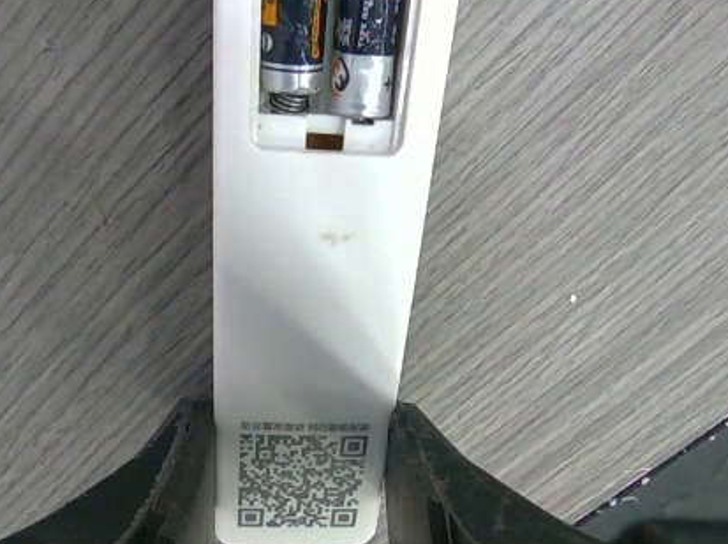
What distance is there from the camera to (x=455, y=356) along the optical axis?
154mm

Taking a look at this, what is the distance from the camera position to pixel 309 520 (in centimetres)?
14.1

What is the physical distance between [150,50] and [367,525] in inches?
4.05

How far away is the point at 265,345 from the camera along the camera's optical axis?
0.398 feet

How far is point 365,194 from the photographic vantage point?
0.112 m

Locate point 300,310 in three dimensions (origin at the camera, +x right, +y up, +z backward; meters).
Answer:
(-0.011, -0.007, -0.119)

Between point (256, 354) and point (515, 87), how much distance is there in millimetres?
68

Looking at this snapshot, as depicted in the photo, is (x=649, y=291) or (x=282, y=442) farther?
(x=649, y=291)

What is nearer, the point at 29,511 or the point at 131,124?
the point at 131,124

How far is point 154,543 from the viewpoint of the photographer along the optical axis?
76 millimetres

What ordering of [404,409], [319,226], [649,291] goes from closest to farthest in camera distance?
[319,226] < [404,409] < [649,291]

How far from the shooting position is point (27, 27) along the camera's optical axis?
0.114 meters

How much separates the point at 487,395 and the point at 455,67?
7.3 centimetres

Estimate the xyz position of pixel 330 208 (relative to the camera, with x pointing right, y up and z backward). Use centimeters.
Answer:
(-0.6, 1.0, -11.2)

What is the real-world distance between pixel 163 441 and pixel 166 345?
0.106 feet

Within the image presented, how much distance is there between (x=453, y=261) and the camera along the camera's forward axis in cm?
14.4

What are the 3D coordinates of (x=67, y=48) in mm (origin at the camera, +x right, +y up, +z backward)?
(-50, 38, -117)

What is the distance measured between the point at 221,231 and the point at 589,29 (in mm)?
75

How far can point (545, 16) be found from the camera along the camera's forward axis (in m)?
0.128

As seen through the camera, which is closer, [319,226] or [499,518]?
[499,518]

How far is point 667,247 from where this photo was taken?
151 mm

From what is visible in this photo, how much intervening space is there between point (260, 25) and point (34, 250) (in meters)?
0.064

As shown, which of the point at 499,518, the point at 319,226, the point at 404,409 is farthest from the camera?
the point at 404,409
